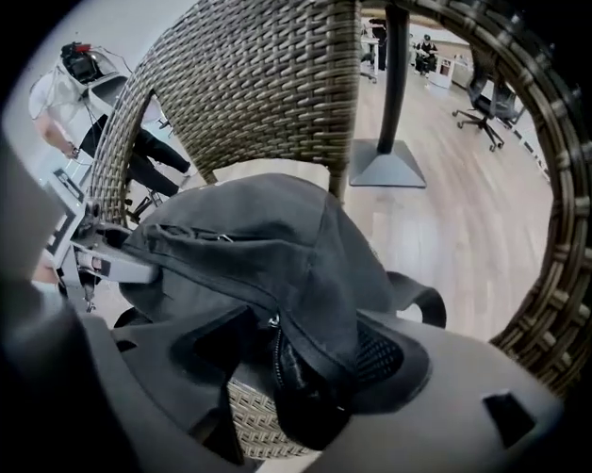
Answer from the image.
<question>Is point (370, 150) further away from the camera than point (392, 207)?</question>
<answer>Yep.</answer>
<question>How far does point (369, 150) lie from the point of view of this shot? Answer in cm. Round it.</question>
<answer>~68 centimeters.</answer>
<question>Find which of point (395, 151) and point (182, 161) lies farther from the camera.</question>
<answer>Point (182, 161).</answer>
